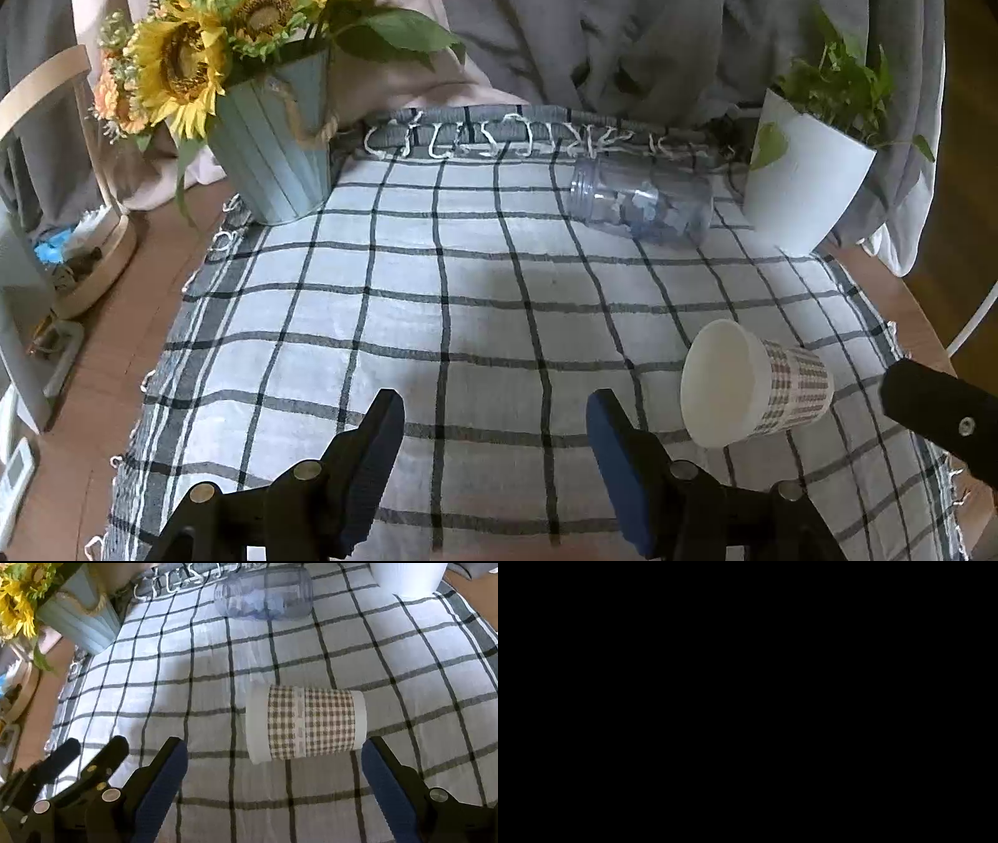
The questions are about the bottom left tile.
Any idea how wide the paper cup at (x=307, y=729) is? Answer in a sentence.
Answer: I'd put it at 5.7 centimeters.
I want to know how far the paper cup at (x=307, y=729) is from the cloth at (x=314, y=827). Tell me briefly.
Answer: 8.9 centimeters or so.
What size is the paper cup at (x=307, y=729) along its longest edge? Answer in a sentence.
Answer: I'd put the paper cup at (x=307, y=729) at 9.5 centimeters.
